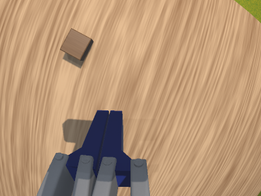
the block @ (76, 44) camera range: 19.9 cm
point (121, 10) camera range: 22.6 cm
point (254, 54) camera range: 28.2 cm
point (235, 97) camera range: 29.6 cm
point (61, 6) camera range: 21.0 cm
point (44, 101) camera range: 24.2 cm
